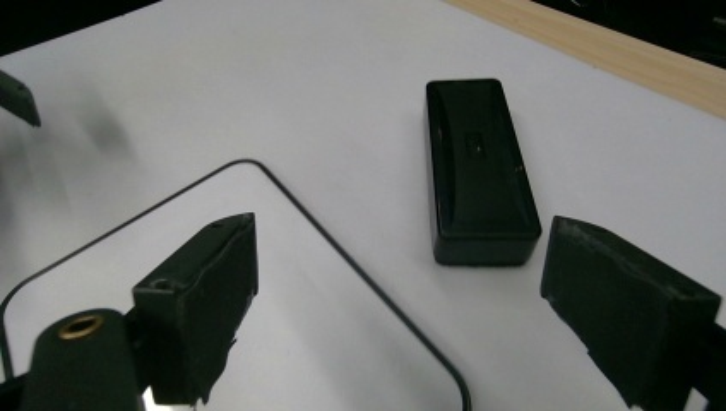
distance camera to the black rectangular plastic eraser block - 198 millimeters
the black rectangular plastic eraser block grip opening - 47 millimeters
